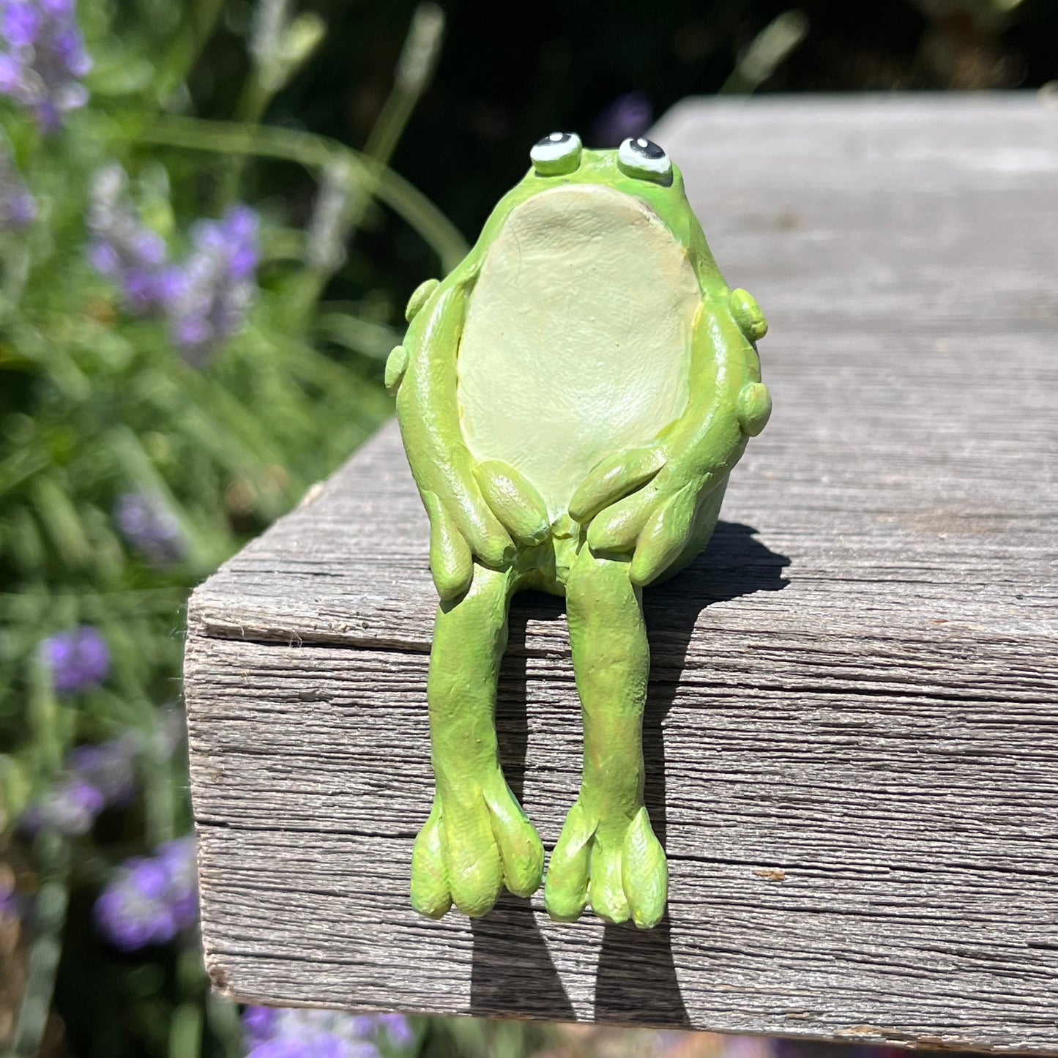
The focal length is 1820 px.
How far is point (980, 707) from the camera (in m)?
0.178
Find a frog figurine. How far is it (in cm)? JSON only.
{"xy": [564, 494], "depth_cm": 17.7}
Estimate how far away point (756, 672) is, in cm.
18.1
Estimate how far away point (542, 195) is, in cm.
17.8
